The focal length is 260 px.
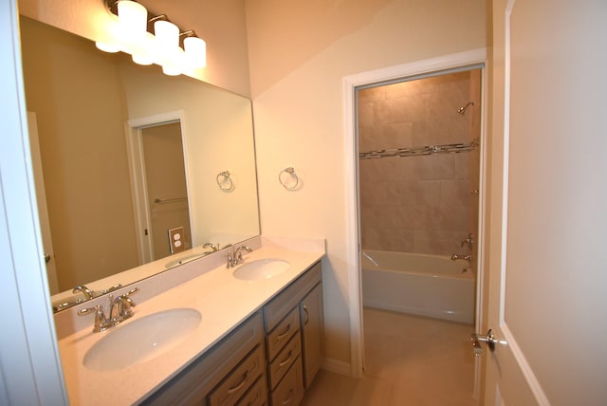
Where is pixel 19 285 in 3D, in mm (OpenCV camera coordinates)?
(-363, 105, 331)

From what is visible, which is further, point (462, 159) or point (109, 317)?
point (462, 159)

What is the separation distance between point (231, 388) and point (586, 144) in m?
1.27

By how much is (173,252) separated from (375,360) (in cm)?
171

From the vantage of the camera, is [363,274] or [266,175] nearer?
[266,175]

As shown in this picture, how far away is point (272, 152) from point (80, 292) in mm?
1392

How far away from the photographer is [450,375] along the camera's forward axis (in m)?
1.84

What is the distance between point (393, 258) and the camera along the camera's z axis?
10.7 ft

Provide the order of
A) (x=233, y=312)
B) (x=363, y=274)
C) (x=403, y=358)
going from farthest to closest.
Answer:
(x=363, y=274) → (x=403, y=358) → (x=233, y=312)

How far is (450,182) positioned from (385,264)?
1.23 meters

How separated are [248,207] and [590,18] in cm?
192

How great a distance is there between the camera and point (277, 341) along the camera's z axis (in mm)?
1342

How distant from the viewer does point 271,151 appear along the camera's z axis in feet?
6.60

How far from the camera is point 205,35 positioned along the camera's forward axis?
1.63 meters

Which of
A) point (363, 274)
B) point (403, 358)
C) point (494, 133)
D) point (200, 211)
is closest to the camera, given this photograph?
point (494, 133)

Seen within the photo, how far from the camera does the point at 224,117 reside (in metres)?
1.88

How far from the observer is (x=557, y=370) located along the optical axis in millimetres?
455

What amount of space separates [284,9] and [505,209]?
1.93 meters

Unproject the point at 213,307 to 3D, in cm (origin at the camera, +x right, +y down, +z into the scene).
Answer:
(-41, 48, 118)

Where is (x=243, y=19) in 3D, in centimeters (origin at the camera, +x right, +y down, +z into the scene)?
(-45, -138, 195)

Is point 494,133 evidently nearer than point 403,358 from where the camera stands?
Yes

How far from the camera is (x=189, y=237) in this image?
1.62 m

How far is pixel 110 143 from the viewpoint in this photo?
3.92ft
